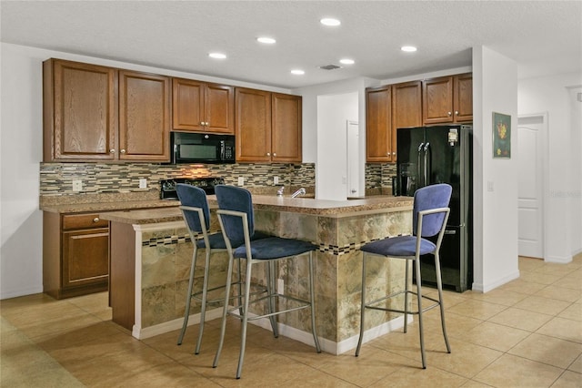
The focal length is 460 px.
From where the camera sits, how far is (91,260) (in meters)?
4.50

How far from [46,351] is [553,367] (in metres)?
3.25

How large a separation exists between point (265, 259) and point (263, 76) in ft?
12.2

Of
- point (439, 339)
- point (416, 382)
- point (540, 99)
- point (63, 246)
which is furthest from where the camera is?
point (540, 99)

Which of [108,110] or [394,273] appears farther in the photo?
[108,110]

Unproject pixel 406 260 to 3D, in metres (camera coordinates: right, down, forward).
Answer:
(0.82, 0.47, 3.26)

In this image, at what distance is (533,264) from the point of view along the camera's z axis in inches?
233

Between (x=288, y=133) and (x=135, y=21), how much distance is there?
319 centimetres

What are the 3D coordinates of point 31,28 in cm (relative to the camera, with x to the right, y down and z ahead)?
(-218, -138, 389)

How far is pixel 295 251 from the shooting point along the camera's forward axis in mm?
2861

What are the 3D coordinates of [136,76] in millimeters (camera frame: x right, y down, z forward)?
(-1648, -1249, 4953)

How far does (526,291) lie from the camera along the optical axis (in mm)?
4605

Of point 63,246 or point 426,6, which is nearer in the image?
point 426,6

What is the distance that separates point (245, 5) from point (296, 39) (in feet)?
3.11

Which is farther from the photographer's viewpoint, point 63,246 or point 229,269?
point 63,246

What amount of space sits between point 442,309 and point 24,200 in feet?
13.0

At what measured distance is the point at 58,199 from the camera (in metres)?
4.70

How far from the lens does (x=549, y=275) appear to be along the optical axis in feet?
17.4

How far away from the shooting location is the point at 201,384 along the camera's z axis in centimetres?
260

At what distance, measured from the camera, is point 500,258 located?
16.1ft

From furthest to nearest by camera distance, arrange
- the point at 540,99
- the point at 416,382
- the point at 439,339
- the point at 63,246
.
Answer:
the point at 540,99 > the point at 63,246 > the point at 439,339 > the point at 416,382

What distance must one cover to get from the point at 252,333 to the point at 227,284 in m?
0.74

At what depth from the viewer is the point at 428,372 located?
108 inches
